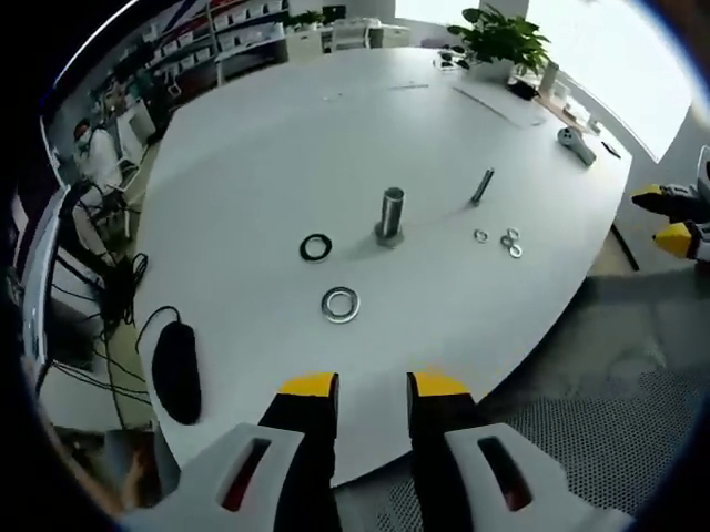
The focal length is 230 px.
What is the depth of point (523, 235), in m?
0.26
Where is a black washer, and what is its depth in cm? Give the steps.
Location: (324, 238)
Edges: (300, 247), (331, 247)
Size in pixels = 331 - 300 = 31 px
Physical size ≈ 3.4 cm
Depth = focal length · physical size / size in pixels = 230 · 3.4 / 31 = 25.2 cm
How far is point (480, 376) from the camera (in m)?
0.19
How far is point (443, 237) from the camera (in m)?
0.25
